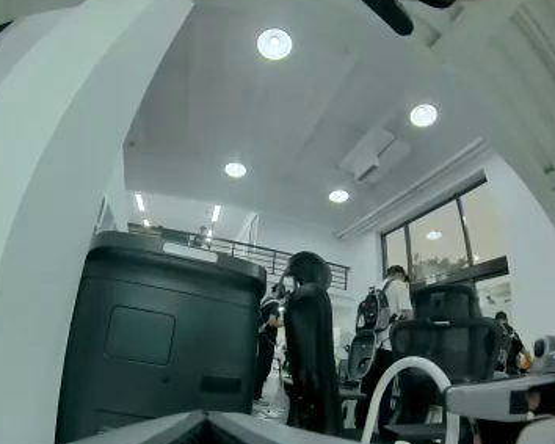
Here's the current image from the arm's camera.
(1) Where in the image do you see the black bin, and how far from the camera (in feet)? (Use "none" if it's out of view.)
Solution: (159, 336), 1.5 feet
